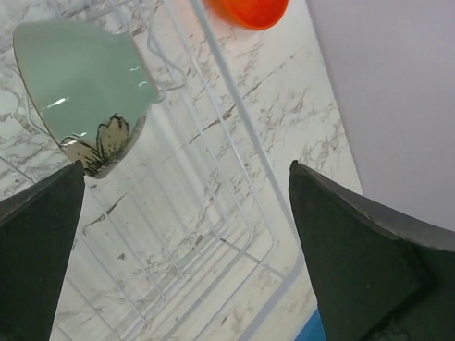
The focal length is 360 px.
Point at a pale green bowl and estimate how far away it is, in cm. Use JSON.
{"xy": [79, 84], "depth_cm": 21.7}
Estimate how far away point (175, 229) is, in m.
0.41
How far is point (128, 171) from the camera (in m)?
0.37
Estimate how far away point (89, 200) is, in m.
0.35
